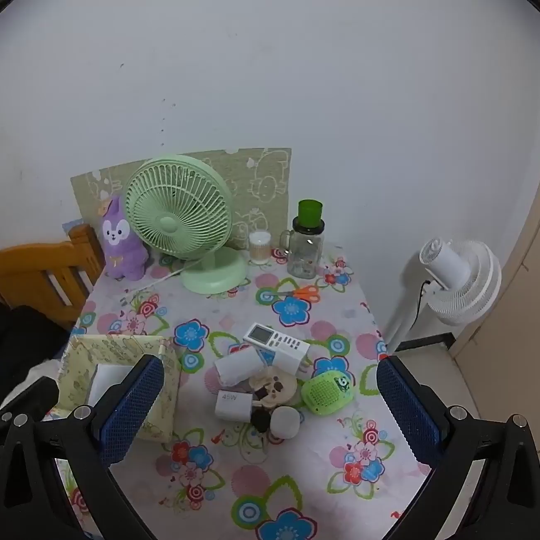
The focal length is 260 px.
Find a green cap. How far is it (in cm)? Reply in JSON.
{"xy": [310, 210], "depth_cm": 50.8}
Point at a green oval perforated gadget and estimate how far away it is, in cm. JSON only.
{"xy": [326, 392], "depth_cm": 39.9}
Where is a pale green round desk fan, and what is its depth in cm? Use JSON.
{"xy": [178, 203], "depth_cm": 38.0}
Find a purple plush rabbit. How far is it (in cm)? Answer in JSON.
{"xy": [125, 252], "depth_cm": 56.7}
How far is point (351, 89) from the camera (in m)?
0.440
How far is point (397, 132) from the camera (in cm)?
51.2
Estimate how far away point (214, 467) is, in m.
0.309
